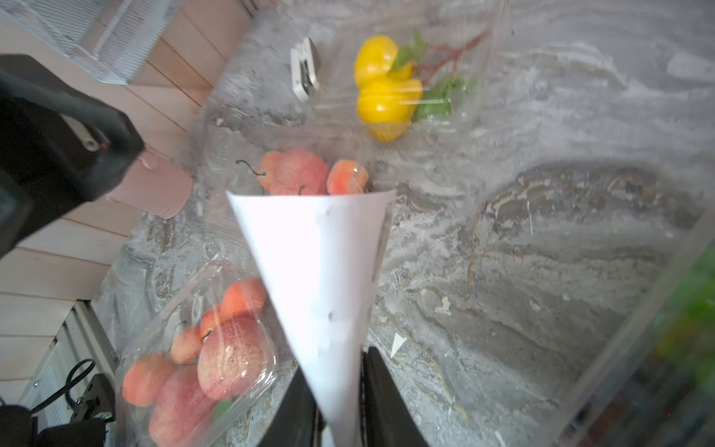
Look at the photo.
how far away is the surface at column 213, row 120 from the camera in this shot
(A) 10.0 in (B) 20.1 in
(B) 20.1 in
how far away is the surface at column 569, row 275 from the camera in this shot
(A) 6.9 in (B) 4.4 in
(A) 6.9 in
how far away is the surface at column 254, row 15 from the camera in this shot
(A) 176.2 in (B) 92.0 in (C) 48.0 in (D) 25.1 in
(D) 25.1 in
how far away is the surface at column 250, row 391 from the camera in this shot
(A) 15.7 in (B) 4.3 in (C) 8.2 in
(C) 8.2 in
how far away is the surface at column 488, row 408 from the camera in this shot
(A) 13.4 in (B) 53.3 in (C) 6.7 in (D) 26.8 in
(C) 6.7 in
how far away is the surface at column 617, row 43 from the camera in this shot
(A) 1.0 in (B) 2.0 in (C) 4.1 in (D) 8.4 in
(D) 8.4 in
